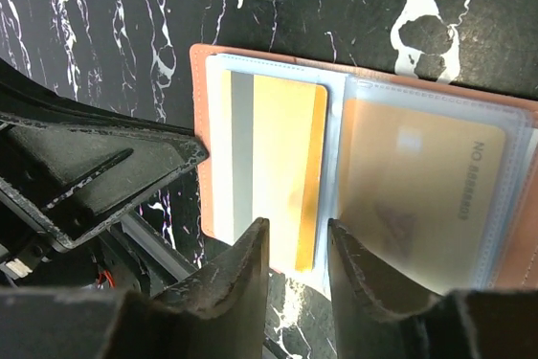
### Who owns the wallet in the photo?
I can't tell who owns it from the photo.

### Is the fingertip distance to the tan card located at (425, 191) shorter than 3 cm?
no

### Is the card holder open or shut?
It's open.

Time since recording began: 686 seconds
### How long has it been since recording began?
686 seconds

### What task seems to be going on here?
The gripper seems to be putting a card into a holder's pocket or taking one out.

